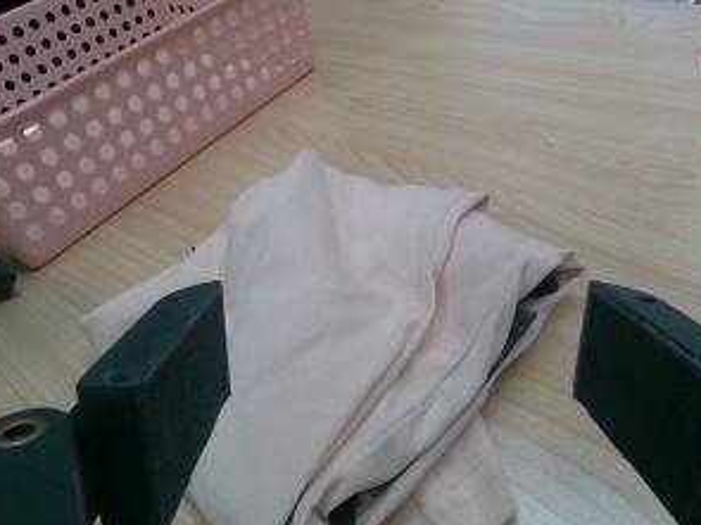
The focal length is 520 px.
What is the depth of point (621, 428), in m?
0.086
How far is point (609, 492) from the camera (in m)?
0.165
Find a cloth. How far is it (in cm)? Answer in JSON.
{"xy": [374, 274], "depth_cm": 21.5}
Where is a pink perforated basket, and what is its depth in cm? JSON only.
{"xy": [41, 112], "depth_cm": 26.9}
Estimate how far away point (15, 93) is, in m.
0.425
